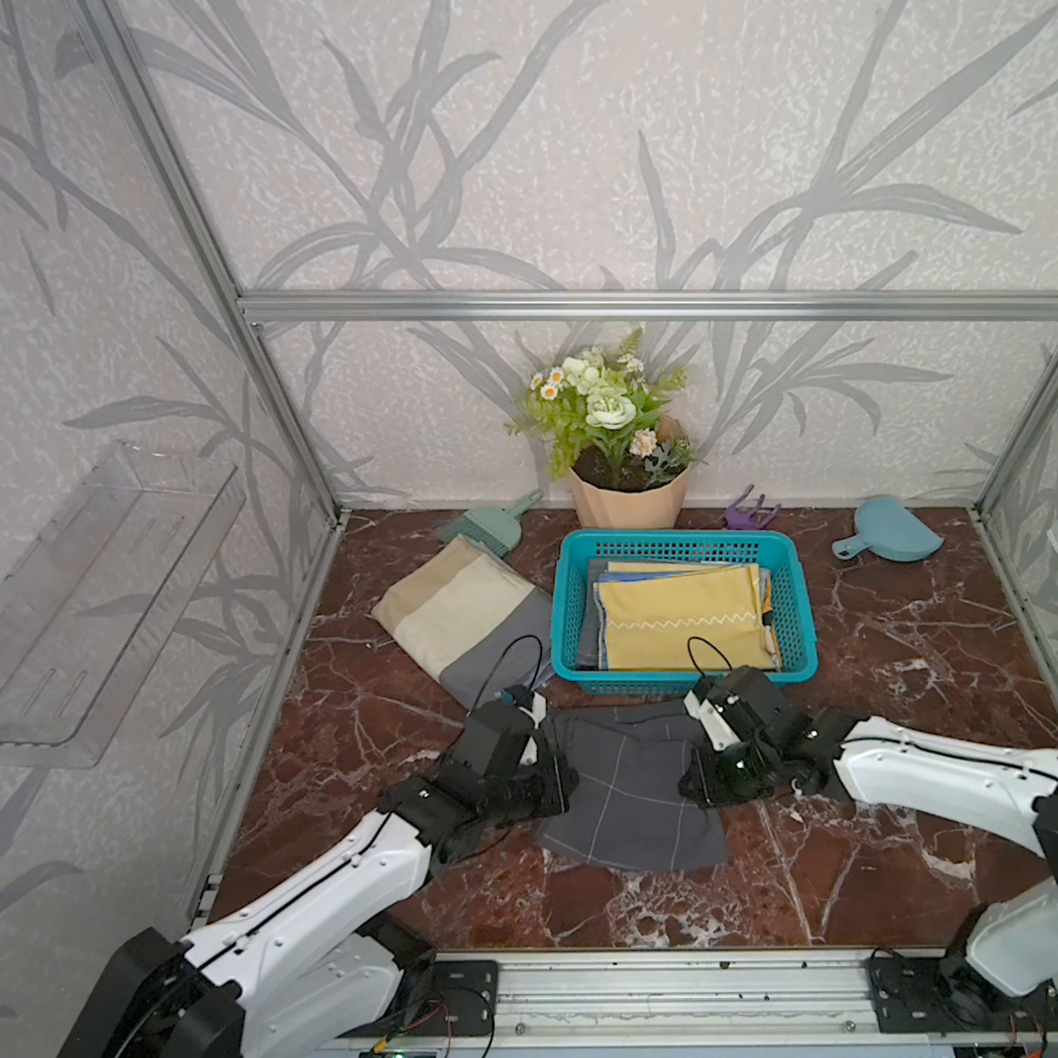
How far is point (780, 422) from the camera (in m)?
1.155
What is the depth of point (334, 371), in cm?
106.6
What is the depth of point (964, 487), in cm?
125.3
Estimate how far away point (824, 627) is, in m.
1.070
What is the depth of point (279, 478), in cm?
111.8
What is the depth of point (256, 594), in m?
1.053
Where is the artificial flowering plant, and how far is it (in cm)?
(597, 413), 91.4 cm
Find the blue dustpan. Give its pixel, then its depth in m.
(884, 526), 1.202 m
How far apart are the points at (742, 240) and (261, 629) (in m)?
0.904
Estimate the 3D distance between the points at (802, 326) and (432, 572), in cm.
68.1
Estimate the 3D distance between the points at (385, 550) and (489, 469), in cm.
22.5
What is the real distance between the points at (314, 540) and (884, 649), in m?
0.988
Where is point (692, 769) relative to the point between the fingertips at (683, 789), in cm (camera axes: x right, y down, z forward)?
0.8, -3.5, -3.6
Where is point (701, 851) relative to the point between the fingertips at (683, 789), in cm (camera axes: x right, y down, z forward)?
1.7, 5.6, -5.0
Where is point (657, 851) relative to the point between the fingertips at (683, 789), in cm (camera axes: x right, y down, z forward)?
-3.4, 6.0, -4.1
